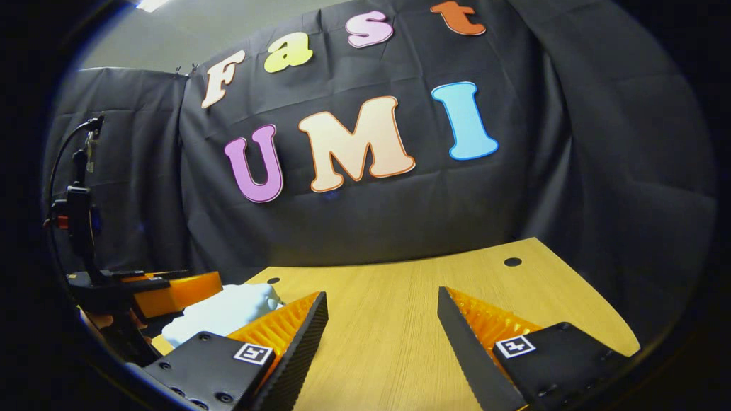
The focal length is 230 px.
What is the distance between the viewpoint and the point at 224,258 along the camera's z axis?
939 mm

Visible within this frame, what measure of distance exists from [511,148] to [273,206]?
89.3 centimetres

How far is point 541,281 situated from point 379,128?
2.375ft

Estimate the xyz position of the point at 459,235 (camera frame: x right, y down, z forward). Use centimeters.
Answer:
(32.2, 11.9, 72.6)

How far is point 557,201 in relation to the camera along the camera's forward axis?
1.993 ft

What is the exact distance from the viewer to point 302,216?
81.9 cm

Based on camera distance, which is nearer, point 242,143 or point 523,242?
point 523,242

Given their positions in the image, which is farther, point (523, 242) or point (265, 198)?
point (265, 198)

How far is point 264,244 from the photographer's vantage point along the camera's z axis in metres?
0.886

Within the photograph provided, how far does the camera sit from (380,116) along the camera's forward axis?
708 mm

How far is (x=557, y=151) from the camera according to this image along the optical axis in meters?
0.569

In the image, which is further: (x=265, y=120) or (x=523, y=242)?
(x=265, y=120)

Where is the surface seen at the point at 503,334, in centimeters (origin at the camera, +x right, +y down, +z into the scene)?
(6.4, 7.1, 7.5)

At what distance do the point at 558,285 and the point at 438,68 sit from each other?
0.864 m

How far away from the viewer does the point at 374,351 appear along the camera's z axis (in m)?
0.381

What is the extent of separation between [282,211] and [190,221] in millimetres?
635

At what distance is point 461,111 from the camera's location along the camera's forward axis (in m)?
0.639

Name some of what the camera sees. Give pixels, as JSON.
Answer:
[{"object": "suitcase", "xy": [224, 315]}]
